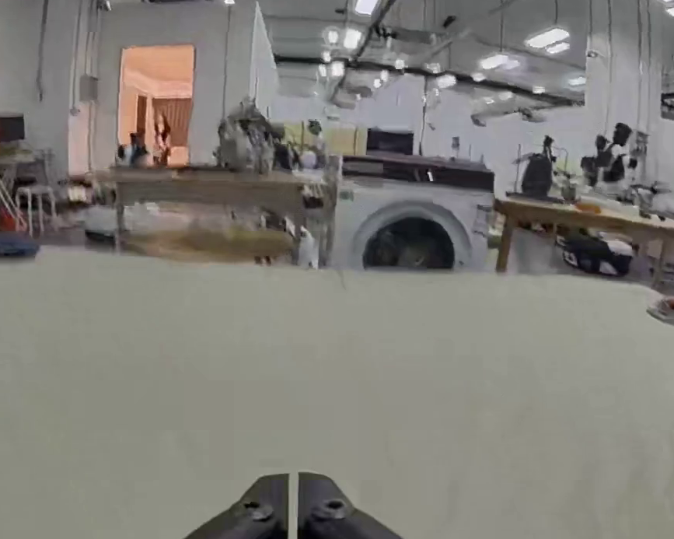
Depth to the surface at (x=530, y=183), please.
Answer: 2.17 meters.
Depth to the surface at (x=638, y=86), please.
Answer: 5.58 meters.
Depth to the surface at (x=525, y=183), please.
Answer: 2.18 meters.
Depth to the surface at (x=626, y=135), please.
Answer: 3.87 meters.
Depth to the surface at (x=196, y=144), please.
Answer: 6.10 meters.
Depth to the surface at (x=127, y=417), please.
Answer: 0.39 meters.
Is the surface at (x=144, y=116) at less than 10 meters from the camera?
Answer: Yep.
